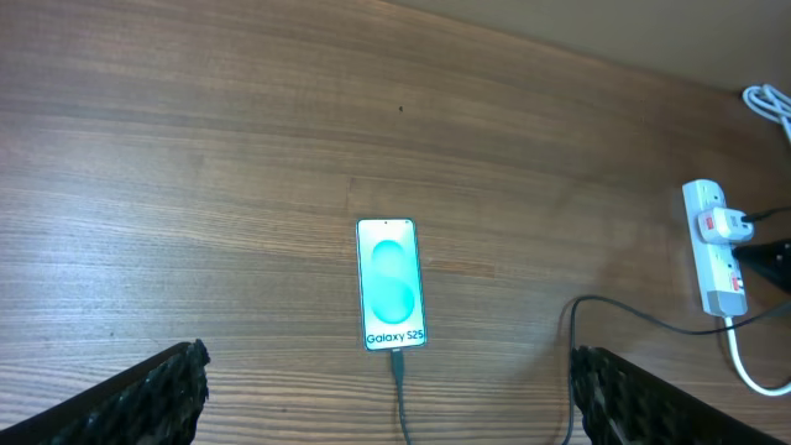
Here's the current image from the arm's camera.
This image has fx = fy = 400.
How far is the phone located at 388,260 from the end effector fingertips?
36.3 centimetres in a straight line.

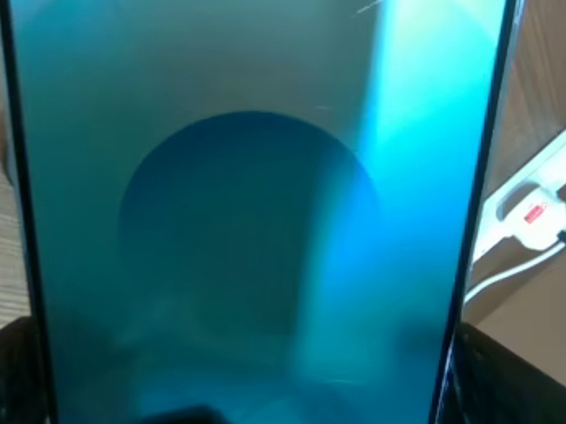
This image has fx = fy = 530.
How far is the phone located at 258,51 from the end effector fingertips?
5.4 centimetres in a straight line.

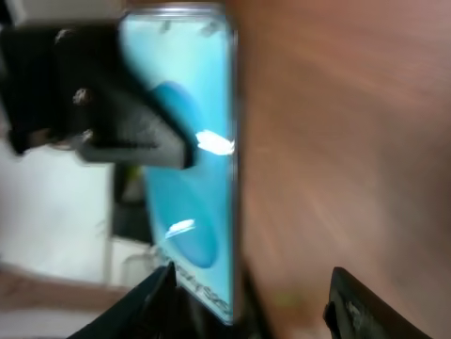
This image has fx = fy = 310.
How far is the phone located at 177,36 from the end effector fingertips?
9.4 centimetres in a straight line.

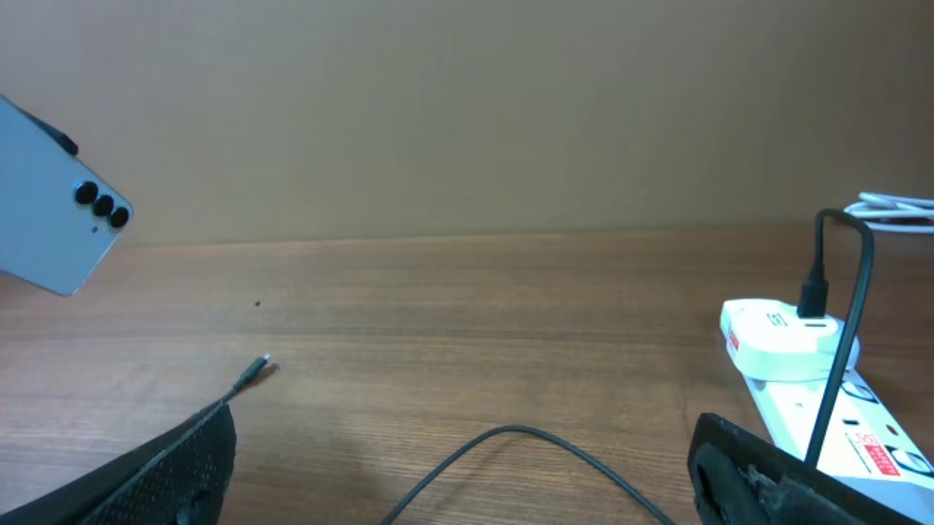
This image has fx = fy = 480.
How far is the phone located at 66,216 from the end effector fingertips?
28.6 centimetres in a straight line.

